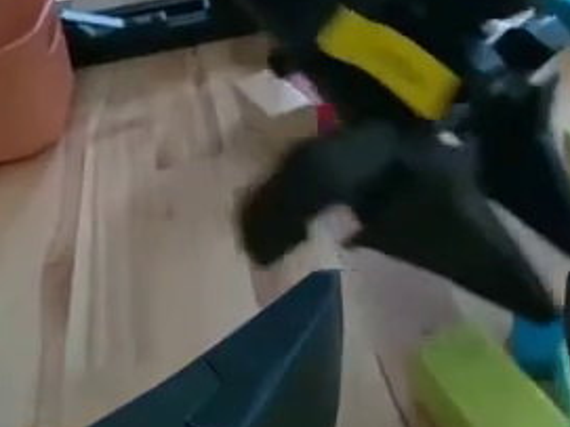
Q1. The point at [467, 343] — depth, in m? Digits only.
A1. 0.248

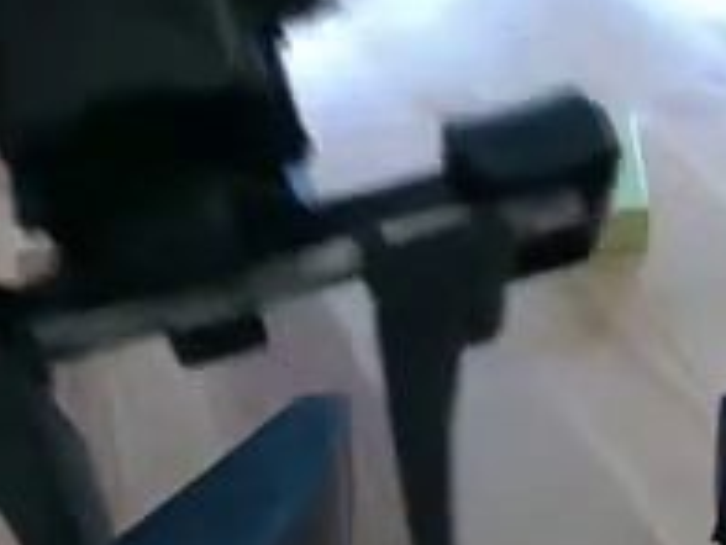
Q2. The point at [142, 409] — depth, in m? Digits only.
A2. 0.334

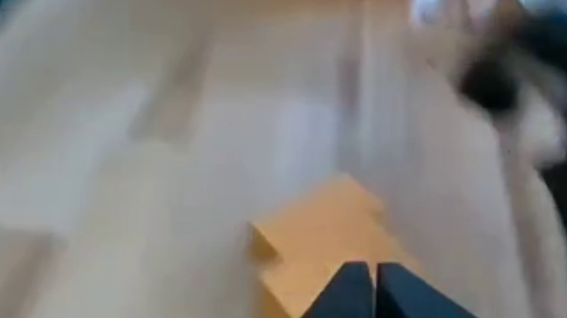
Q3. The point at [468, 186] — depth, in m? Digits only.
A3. 0.316

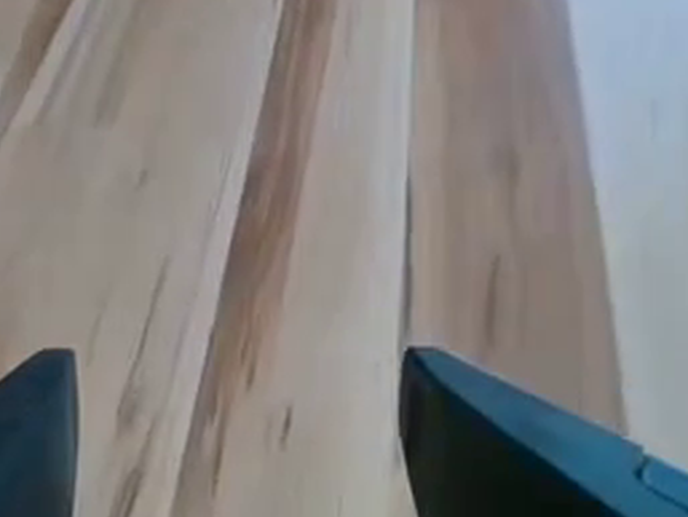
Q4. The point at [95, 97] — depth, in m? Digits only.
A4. 0.278

